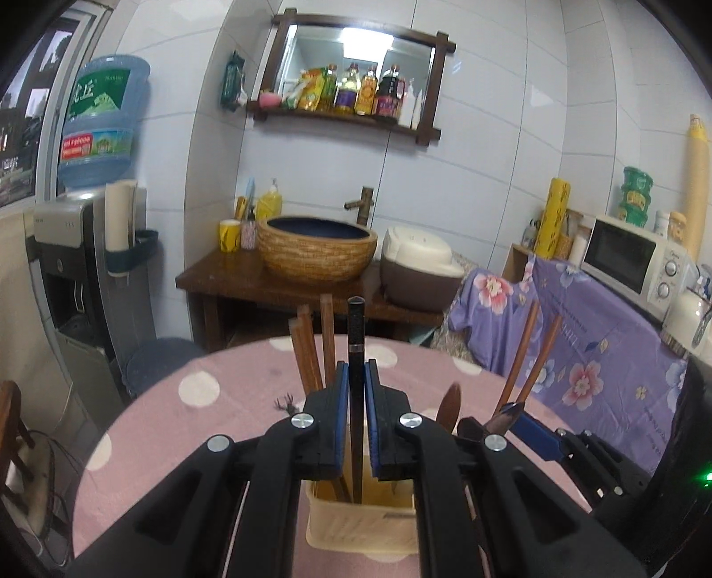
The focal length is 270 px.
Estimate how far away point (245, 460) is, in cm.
6.8
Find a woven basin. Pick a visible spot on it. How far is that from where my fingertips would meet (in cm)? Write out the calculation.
Where the fingertips would meet: at (356, 369), depth ≈ 13.1 cm
Woven basin: at (318, 248), depth ≈ 69.9 cm
Ahead = object depth - fingertip depth = 69.9 - 13.1 = 56.8 cm
Right of the fingertips ≈ -9.9 cm
Down from the fingertips ≈ -16.6 cm
Distance = sqrt(ahead^2 + right^2 + down^2) = sqrt(56.8^2 + (-9.9)^2 + (-16.6)^2) = 60.0 cm
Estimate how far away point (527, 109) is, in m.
0.873
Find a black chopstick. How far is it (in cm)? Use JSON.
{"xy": [356, 356], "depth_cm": 12.0}
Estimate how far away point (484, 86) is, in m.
0.839
